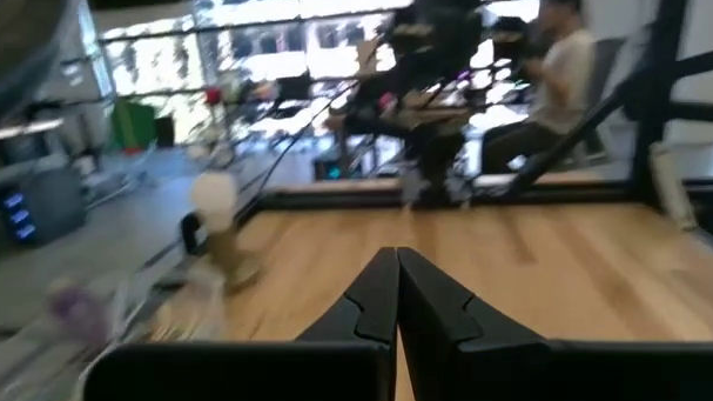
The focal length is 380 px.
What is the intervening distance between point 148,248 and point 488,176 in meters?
2.677

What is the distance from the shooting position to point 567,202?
27.01 inches

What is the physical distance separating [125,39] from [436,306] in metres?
5.412

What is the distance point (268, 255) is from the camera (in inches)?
23.68

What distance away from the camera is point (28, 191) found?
9.510 ft

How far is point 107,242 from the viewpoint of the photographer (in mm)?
2922

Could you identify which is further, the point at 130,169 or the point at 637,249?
the point at 130,169

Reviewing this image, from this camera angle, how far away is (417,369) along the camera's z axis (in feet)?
0.269

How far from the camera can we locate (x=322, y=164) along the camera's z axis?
262.0cm

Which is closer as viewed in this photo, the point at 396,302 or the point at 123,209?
the point at 396,302

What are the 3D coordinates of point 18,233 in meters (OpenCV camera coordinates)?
(-2.609, 0.254, 2.951)

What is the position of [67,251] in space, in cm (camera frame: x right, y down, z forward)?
(-215.3, 37.6, 284.4)

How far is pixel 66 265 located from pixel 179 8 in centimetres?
304.6

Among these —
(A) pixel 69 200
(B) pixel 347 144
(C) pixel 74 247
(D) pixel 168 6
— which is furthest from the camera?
(D) pixel 168 6

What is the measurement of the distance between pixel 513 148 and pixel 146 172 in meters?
4.032

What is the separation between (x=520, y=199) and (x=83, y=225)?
3756mm

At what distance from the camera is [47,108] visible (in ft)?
11.570

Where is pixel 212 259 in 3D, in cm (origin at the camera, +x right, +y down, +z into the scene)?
(-19.6, 8.0, 51.8)

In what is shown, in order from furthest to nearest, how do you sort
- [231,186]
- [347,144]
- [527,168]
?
[347,144]
[527,168]
[231,186]

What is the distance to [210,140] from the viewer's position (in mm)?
4447

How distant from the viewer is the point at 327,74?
4.145m

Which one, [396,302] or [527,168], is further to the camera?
[527,168]

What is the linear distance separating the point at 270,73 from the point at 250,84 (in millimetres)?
250
